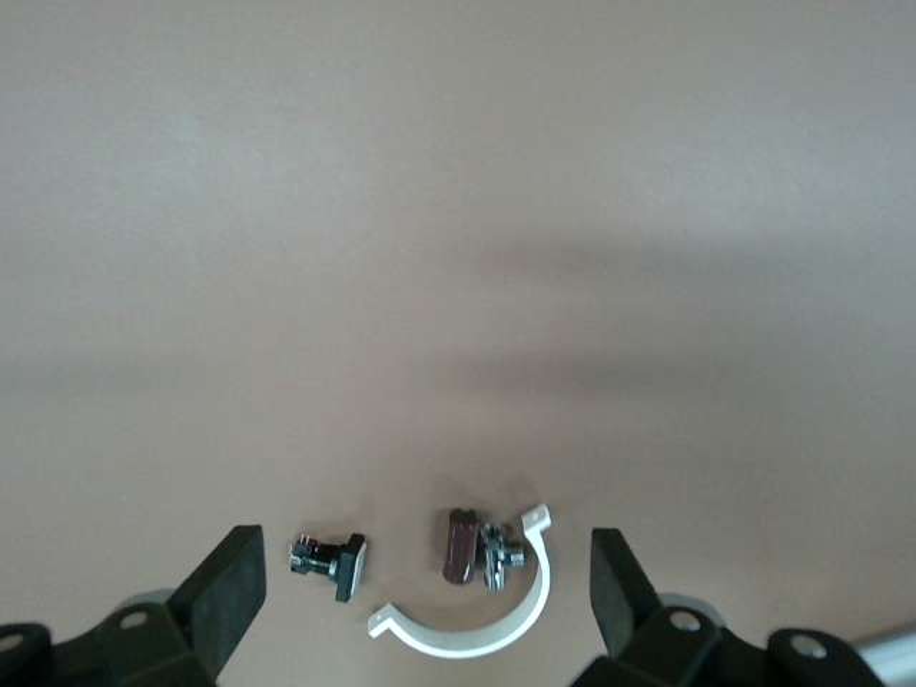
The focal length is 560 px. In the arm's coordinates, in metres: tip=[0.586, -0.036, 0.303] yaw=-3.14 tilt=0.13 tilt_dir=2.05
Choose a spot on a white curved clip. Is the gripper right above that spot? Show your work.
White curved clip: at (484, 640)
Where the gripper would land: (427, 349)
Gap right in the picture ≈ 0.045 m
Gap up in the picture ≈ -0.283 m
Picture right, in the arm's axes = (cos(yaw), sin(yaw)) = (cos(-3.14), sin(-3.14)) = (-1.000, -0.002)
Picture up, in the arm's axes = (-sin(yaw), cos(yaw)) = (0.002, -1.000)
Move = gap right · picture right + gap up · picture up = 0.045 · (-1.000, -0.002) + (-0.283) · (0.002, -1.000) = (-0.046, 0.283) m
Goal = tip + move = (0.586, -0.036) + (-0.046, 0.283) = (0.540, 0.247) m
Distance to move = √((-0.046)² + 0.283²) = 0.287 m
Lined up (within 0.02 m)? 0.287 ≥ 0.02, so no
